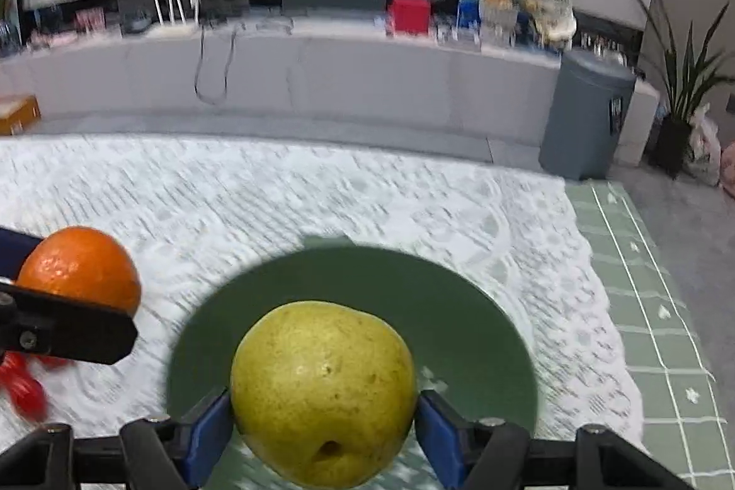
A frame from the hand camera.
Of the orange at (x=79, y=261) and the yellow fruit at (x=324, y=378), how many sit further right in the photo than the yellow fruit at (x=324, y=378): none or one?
none
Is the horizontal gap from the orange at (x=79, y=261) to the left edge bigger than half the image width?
no
